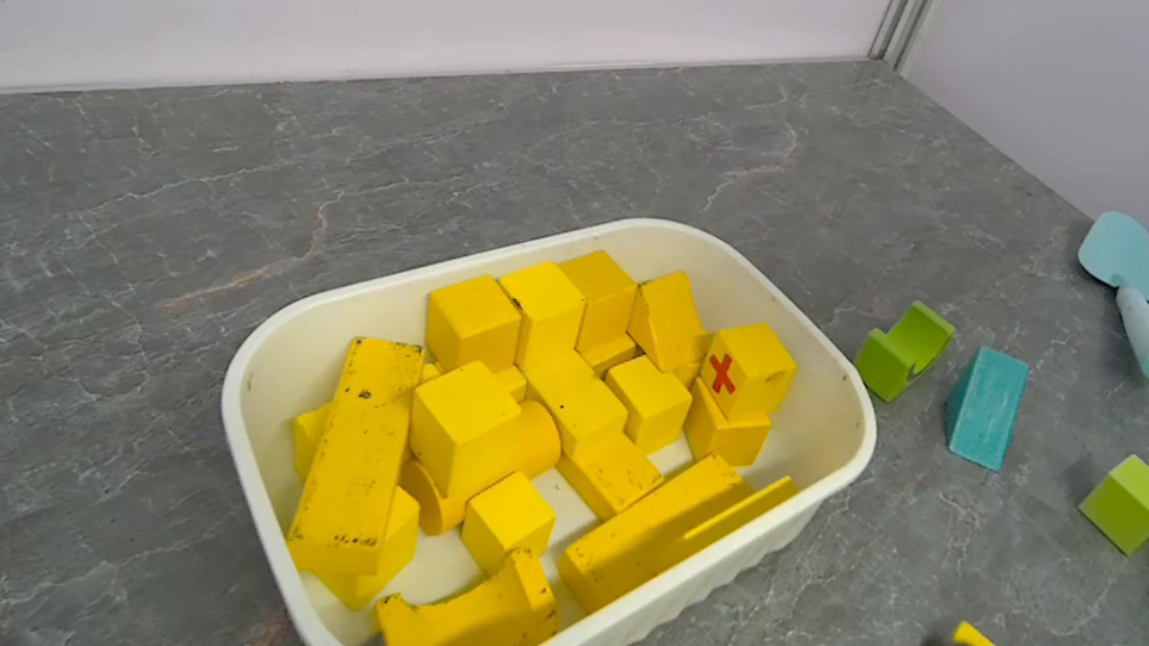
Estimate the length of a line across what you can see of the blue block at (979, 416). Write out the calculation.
Physical size ≈ 5.9 cm
Edges: (967, 459), (998, 350)
Size in the image = √((998 − 967)² + (459 − 350)²) = 113 px
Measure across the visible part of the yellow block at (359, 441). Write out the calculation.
Physical size ≈ 8.8 cm
Edges: (326, 575), (384, 342)
Size in the image = √((384 − 326)² + (575 − 342)²) = 240 px
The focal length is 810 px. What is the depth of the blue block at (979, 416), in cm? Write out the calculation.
Distance from the camera = focal length × physical size ÷ size in the image = 810 × 5.9 ÷ 113 = 42.3 cm
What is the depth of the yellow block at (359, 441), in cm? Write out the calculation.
Distance from the camera = focal length × physical size ÷ size in the image = 810 × 8.8 ÷ 240 = 29.7 cm
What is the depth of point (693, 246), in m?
0.413
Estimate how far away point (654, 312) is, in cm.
38.5
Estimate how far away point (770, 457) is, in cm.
38.9
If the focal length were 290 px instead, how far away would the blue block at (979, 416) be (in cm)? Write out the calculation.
Distance from the camera = focal length × physical size ÷ size in the image = 290 × 5.9 ÷ 113 = 15.1 cm
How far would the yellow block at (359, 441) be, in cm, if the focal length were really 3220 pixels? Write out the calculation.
Distance from the camera = focal length × physical size ÷ size in the image = 3220 × 8.8 ÷ 240 = 118.1 cm
